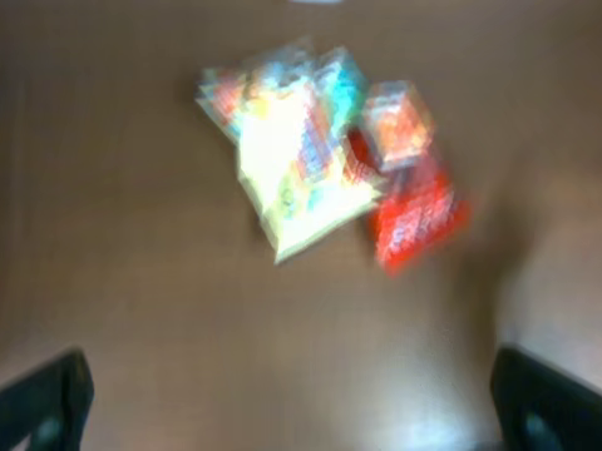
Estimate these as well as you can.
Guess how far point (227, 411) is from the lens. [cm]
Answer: 41 centimeters
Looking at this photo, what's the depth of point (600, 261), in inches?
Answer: 22 inches
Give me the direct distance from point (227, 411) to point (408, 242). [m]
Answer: 0.26 meters
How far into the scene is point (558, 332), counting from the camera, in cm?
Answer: 51 centimeters
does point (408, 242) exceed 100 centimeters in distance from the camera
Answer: no
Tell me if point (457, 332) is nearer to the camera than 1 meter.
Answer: yes
